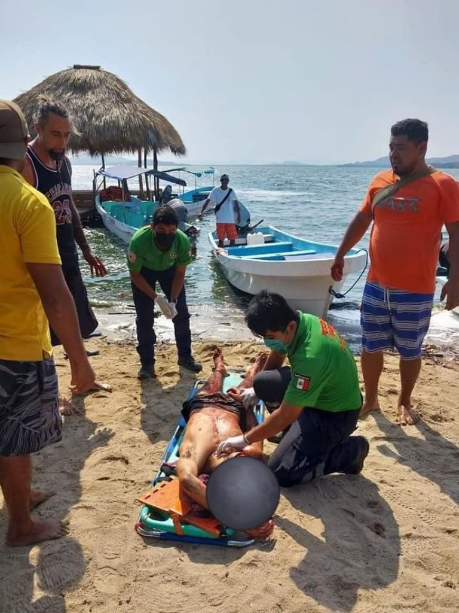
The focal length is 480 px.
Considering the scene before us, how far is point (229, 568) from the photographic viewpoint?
2402 millimetres

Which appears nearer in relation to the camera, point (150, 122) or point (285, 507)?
point (285, 507)

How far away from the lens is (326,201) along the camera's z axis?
36.1m

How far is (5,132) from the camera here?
1967mm

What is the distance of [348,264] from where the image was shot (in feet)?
23.5

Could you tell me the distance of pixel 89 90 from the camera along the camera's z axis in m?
16.3

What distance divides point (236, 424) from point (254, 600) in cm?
130

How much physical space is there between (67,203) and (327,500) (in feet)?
9.32

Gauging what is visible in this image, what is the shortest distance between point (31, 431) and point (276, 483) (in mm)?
1265

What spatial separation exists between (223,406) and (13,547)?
1.61m

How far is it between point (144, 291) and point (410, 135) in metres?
2.69

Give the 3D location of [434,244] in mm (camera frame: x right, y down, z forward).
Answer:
(1533, -463, 3574)

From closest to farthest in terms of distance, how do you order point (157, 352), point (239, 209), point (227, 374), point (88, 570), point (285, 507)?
point (88, 570) → point (285, 507) → point (227, 374) → point (157, 352) → point (239, 209)

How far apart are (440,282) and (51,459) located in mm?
8490

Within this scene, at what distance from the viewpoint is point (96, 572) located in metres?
2.37

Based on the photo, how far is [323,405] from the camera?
9.84 ft

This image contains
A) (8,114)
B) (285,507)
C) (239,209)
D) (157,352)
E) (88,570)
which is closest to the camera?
(8,114)

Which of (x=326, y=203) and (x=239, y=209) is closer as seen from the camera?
(x=239, y=209)

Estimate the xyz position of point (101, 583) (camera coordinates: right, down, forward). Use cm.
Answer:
(-62, 133, 230)

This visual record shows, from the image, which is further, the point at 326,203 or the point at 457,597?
the point at 326,203

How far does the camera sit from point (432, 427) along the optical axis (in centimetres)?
386

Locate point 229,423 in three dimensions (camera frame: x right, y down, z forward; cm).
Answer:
(0, 82, 335)

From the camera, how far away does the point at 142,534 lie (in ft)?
8.58
